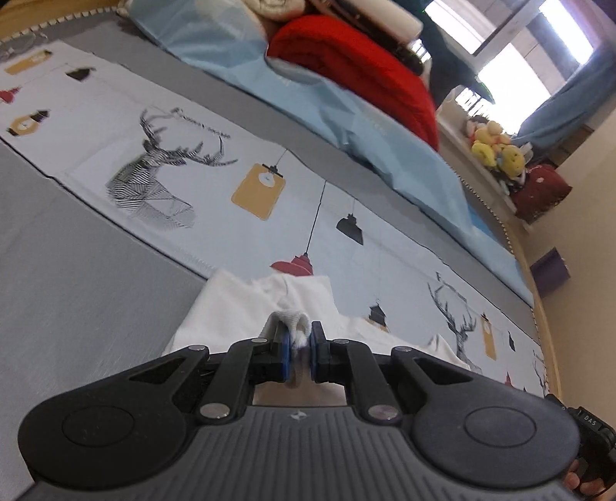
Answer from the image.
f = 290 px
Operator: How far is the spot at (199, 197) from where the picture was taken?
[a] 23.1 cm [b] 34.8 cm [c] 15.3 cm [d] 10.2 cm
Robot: b
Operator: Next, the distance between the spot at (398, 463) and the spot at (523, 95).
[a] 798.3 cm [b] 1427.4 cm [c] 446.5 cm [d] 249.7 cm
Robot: d
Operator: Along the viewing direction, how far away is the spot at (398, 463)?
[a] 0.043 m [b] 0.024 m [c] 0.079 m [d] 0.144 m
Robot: a
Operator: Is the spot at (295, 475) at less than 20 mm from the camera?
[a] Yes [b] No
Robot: b
